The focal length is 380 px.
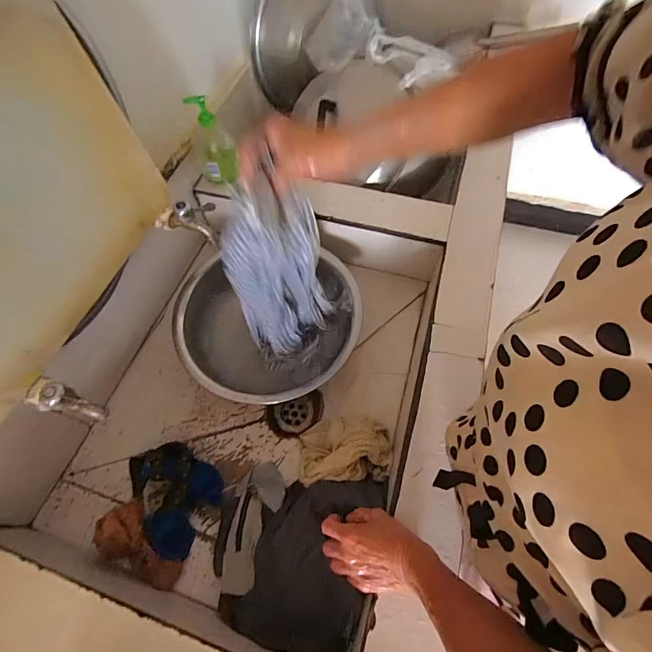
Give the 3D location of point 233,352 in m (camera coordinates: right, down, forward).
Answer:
(-0.188, 0.054, 0.770)

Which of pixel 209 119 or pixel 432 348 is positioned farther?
pixel 209 119

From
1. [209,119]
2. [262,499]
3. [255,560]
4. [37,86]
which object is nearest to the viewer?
[37,86]

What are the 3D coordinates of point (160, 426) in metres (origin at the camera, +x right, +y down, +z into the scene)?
(-0.312, 0.191, 0.714)

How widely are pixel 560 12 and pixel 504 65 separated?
1.130m

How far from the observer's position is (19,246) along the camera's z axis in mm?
537

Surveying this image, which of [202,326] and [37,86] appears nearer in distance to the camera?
[37,86]

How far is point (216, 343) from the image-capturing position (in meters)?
0.765

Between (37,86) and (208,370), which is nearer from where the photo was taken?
(37,86)

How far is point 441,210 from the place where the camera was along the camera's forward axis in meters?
0.769

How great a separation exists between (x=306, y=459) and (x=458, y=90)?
568 millimetres

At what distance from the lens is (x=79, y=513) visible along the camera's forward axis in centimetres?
63.1

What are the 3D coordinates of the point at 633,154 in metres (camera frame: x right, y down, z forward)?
(0.224, -0.125, 0.275)

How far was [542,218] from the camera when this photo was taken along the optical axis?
159.5cm

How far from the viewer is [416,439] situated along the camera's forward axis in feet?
1.828

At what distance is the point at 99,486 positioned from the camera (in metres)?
0.658

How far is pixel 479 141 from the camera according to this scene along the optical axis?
381 mm

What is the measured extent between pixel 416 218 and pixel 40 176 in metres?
0.623

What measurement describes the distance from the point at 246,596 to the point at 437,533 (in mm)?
289

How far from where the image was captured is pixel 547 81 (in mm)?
327

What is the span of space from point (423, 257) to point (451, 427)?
0.413 meters

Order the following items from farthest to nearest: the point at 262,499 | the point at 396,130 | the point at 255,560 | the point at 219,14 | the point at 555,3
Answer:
the point at 555,3 → the point at 219,14 → the point at 262,499 → the point at 255,560 → the point at 396,130

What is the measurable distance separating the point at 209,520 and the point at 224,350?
30.7 cm
